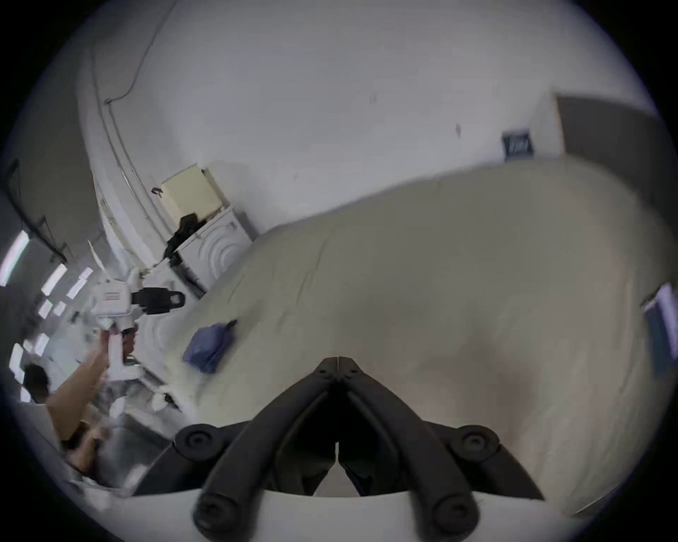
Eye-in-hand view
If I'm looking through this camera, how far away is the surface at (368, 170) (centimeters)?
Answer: 99.1 centimeters
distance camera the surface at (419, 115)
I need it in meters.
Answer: 0.724 meters
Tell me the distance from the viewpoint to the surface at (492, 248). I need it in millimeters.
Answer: 400 millimeters
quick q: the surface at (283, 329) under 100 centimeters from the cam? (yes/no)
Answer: Yes
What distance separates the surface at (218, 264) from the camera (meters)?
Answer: 1.257 meters
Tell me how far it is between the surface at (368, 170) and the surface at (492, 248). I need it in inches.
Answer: 31.4 inches
